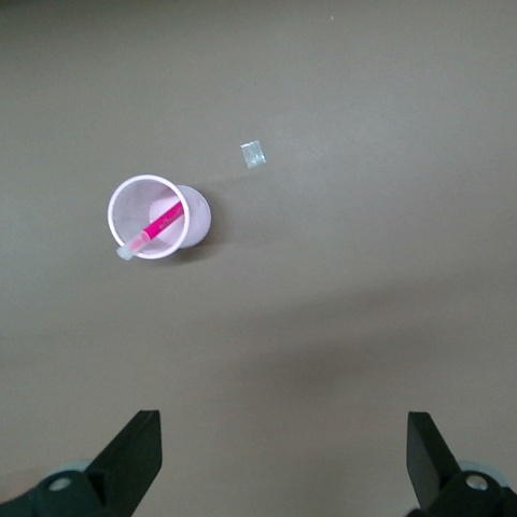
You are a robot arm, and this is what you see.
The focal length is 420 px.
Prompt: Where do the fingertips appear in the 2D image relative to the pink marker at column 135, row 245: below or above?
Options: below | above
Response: below

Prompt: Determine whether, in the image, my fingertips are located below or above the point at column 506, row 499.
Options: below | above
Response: above

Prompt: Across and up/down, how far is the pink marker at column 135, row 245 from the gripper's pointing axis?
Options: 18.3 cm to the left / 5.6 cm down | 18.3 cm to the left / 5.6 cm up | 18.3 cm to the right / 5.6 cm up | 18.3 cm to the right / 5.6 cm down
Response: 18.3 cm to the left / 5.6 cm up

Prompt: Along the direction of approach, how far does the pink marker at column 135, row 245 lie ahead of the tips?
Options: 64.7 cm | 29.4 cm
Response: 29.4 cm

